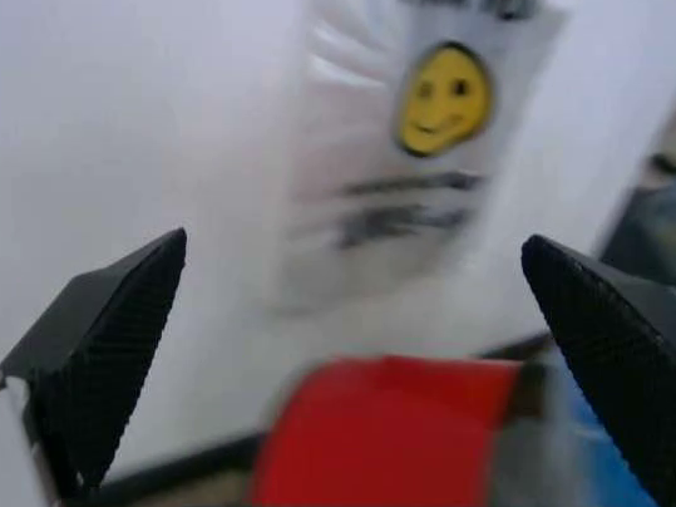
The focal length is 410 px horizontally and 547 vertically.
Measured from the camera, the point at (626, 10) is 51.0 centimetres away.
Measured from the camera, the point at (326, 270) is 43.6 centimetres away.
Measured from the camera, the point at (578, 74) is 51.8 centimetres away.
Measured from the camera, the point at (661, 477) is 7.9 centimetres away.
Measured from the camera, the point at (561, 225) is 66.2 centimetres away.
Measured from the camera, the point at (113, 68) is 27.2 centimetres away.
